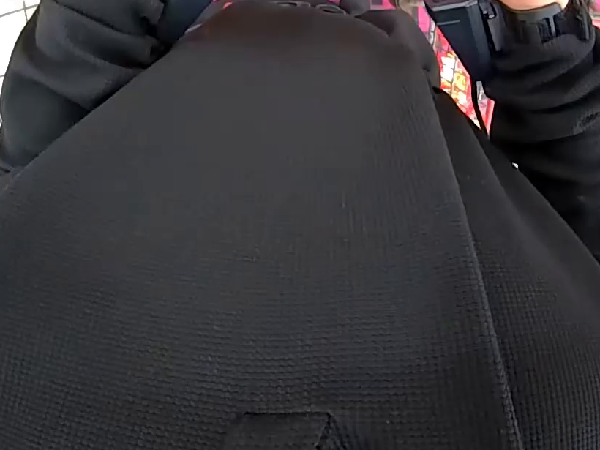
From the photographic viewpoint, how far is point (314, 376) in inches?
5.62

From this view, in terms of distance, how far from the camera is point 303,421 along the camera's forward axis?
0.429 feet

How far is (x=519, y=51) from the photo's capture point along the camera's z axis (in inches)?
9.54

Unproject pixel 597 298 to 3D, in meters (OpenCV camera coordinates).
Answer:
(0.146, 0.039, 0.183)

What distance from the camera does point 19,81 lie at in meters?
0.228

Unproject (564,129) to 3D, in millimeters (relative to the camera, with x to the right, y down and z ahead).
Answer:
(170, -58, 248)

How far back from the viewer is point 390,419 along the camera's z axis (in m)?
0.130

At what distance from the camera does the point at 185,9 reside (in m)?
0.238

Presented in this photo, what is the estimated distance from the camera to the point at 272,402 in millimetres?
139

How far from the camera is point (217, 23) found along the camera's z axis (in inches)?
11.38

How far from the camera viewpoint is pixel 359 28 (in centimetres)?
30.4
